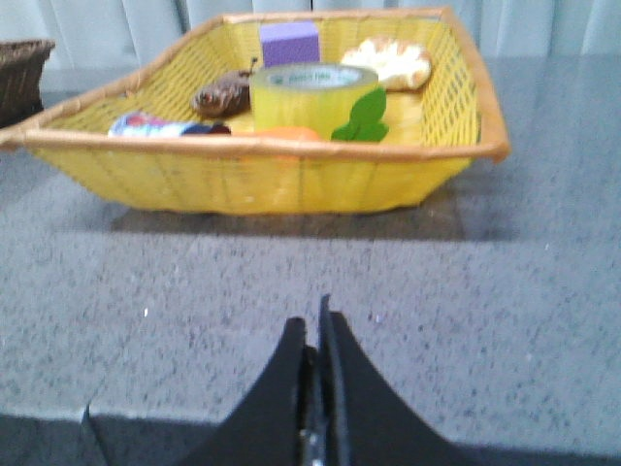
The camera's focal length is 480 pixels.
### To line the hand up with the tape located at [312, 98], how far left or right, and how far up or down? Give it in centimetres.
0.1 cm left and 3.1 cm up.

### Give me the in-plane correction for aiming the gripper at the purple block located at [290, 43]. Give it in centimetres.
I'd say 2.3 cm left and 7.0 cm up.

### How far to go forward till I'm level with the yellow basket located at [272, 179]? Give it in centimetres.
16.9 cm more.

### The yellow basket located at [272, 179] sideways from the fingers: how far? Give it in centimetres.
Approximately 2.5 cm left.

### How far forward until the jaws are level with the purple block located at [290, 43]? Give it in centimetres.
42.5 cm along the approach axis.

